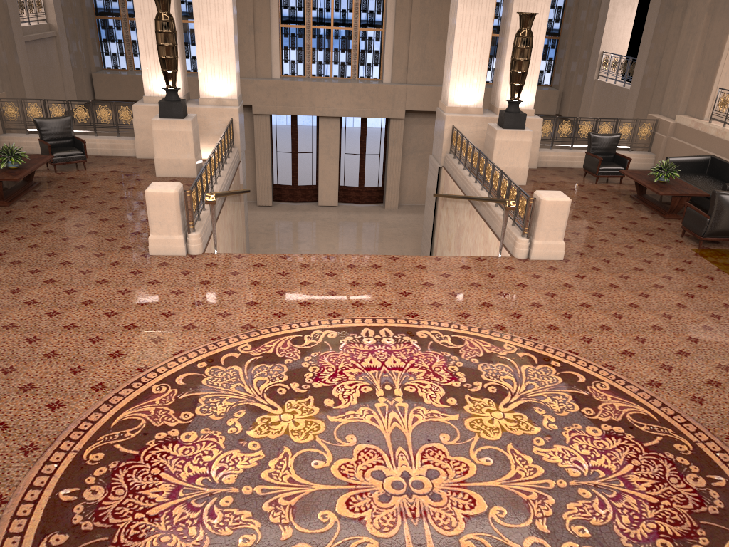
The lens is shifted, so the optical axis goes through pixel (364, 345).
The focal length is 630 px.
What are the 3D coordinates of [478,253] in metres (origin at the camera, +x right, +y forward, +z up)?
(1.80, 9.87, 1.45)

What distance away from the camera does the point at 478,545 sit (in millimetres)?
3906

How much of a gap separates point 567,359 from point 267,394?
2.87m

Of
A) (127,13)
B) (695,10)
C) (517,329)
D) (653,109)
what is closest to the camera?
(517,329)

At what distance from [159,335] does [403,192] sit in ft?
50.3

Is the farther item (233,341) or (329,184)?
(329,184)

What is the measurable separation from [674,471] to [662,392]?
1111 mm

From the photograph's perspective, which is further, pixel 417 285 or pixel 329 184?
pixel 329 184

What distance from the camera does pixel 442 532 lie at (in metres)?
3.99

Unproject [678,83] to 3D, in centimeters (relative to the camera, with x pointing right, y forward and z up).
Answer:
(635, 1271, 530)

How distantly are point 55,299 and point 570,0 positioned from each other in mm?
17284

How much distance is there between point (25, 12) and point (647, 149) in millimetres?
14747

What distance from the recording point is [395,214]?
1948 cm

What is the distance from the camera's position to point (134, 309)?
649 cm

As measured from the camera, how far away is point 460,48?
1181 cm

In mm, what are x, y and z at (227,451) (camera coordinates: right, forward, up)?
(-1003, 4591, -773)

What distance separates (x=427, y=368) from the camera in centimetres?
573

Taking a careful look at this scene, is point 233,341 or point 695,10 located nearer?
point 233,341

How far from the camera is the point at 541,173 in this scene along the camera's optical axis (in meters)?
12.4

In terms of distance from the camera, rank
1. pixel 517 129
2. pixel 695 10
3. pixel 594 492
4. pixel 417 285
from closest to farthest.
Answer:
pixel 594 492 → pixel 417 285 → pixel 517 129 → pixel 695 10

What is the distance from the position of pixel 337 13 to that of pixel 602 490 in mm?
17241

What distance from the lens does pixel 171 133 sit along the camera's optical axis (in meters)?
10.6

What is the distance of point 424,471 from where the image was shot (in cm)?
449
